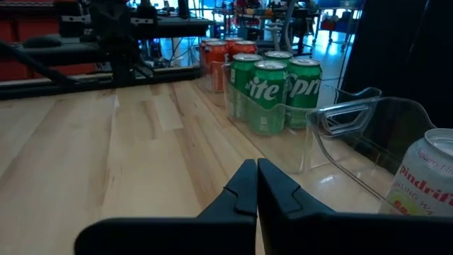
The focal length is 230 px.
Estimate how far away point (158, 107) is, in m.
0.522
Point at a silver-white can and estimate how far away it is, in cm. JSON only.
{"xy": [420, 191], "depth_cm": 17.5}
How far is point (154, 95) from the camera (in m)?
0.589
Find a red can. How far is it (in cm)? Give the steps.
Location: (216, 49)
Endpoints: (216, 42), (216, 91)
Size in pixels = 91 - 42 = 49 px
Real size ~ 12.5 cm
Distance = focal length * real size / size in pixels = 230 * 12.5 / 49 = 58.7 cm
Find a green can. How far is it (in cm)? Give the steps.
Location: (267, 84)
Endpoints: (266, 135), (269, 61)
Size in pixels = sqrt((269 - 266)**2 + (135 - 61)**2) = 74 px
Real size ~ 12.8 cm
Distance = focal length * real size / size in pixels = 230 * 12.8 / 74 = 39.8 cm
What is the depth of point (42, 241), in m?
0.232
